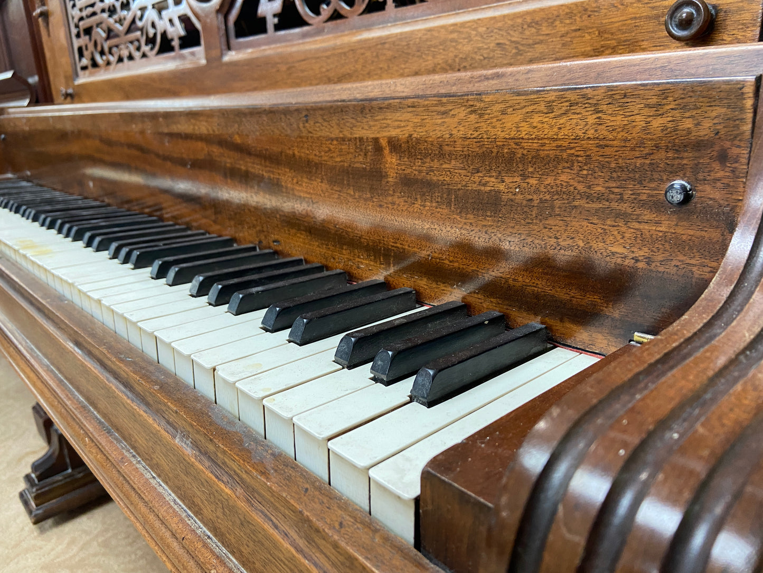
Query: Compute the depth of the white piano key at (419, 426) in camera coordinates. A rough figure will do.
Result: About 37 cm.
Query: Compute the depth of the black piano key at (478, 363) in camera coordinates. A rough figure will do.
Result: About 41 cm.
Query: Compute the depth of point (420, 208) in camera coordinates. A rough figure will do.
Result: About 50 cm.
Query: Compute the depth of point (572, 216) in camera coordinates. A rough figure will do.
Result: About 42 cm.
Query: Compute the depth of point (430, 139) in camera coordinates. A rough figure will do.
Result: About 48 cm.
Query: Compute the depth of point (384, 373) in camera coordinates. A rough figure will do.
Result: About 41 cm.
